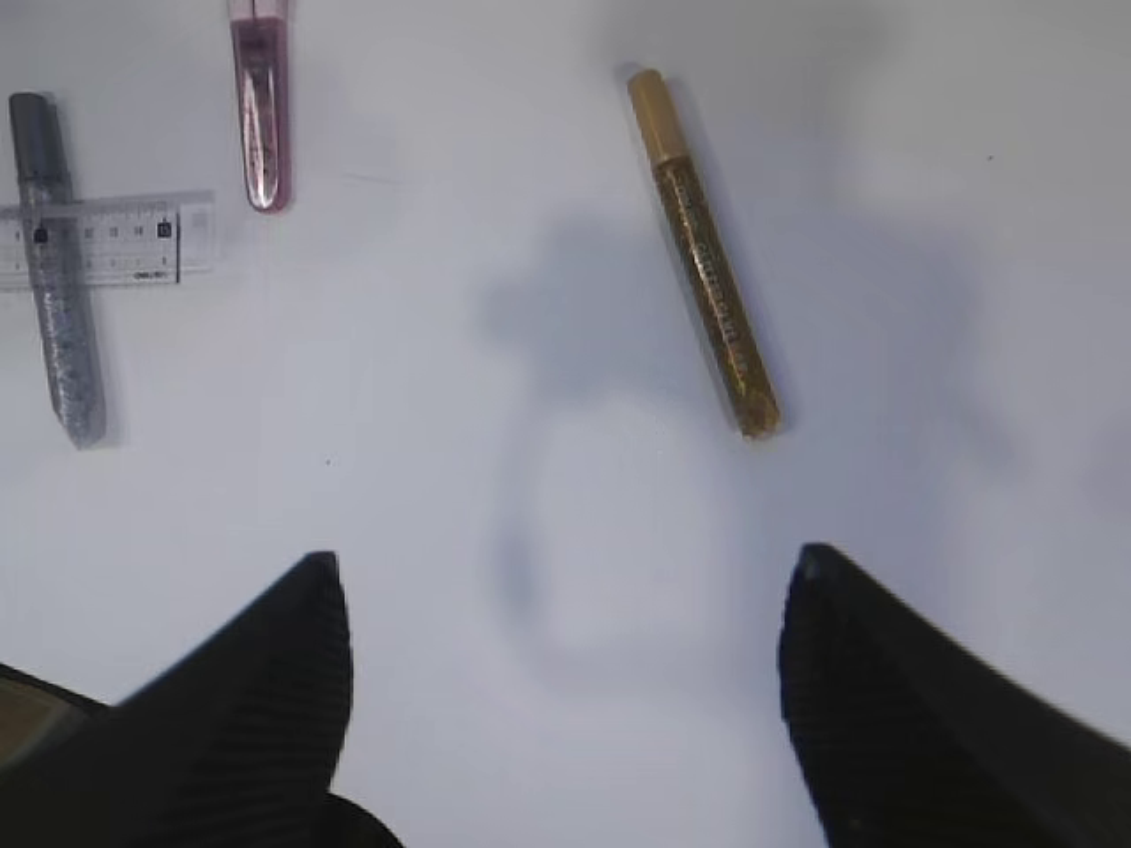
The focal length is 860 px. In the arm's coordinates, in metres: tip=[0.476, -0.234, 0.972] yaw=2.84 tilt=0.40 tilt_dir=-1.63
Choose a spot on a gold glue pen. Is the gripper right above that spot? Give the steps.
Gold glue pen: at (705, 253)
Going straight down, the gripper lands at: (604, 445)
Error right in the picture: about 0.034 m
Error up in the picture: about 0.065 m
Picture right, in the arm's axes = (cos(yaw), sin(yaw)) = (cos(2.84), sin(2.84)) = (-0.955, 0.297)
Picture up, in the arm's axes = (-sin(yaw), cos(yaw)) = (-0.297, -0.955)
Move = error right * picture right + error up * picture up = 0.034 * (-0.955, 0.297) + 0.065 * (-0.297, -0.955) = (-0.052, -0.052) m
Target = tip + move = (0.476, -0.234) + (-0.052, -0.052) = (0.424, -0.286) m
Distance to move = sqrt((-0.052)^2 + (-0.052)^2) = 0.074 m
Lined up (within 0.02 m)? 0.074 >= 0.02, so no
